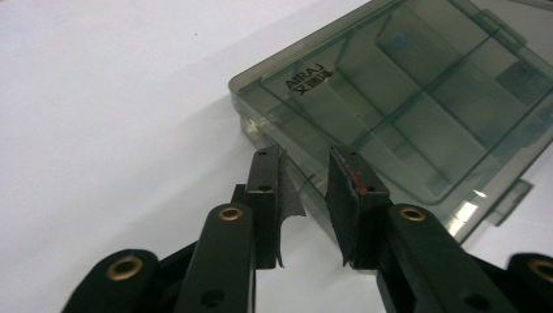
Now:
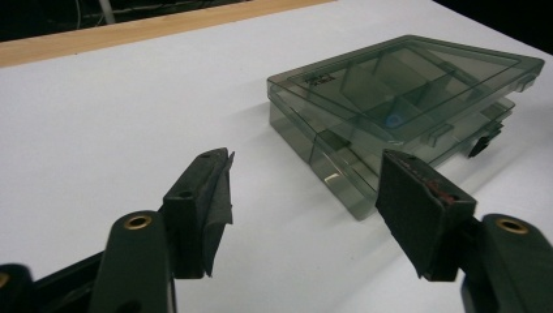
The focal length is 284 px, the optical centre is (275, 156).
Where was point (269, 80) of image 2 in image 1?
[230, 86]
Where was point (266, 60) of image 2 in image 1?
[232, 14]
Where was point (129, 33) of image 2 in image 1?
out of view
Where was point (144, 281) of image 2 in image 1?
on the gripper
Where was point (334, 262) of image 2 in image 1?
out of view
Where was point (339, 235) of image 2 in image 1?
[337, 294]
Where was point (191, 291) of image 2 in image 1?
out of view
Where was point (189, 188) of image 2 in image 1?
on the gripper
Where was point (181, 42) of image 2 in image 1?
out of view
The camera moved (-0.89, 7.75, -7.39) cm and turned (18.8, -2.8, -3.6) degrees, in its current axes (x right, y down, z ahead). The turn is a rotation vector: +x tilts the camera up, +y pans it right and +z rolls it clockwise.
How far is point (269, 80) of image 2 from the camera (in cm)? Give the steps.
In image 1: (230, 86)
Lens distortion: small
Corrected for the turn = (230, 86) rotated by (-18.8, 2.8, 3.6) degrees = (247, 179)
Shift in y = 179 − 80 = 99 px
Pixels from centre = 179 − 156 = 23 px
Depth = (focal length × move down − pixels from centre × move ahead) / shift = (284 × 7.75 − 23 × (-7.39)) / 99 = (2201 − (-169.97)) / 99 = 2370.97 / 99 = 23.9 cm
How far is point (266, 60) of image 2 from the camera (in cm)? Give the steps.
In image 1: (232, 14)
Lens distortion: small
Corrected for the turn = (232, 14) rotated by (-18.8, 2.8, 3.6) degrees = (255, 116)
Shift in y = 116 − 60 = 56 px
Pixels from centre = 116 − 156 = -40 px
Depth = (focal length × move down − pixels from centre × move ahead) / shift = (284 × 7.75 − (-40) × (-7.39)) / 56 = (2201 − 295.6) / 56 = 1905.4 / 56 = 34.0 cm
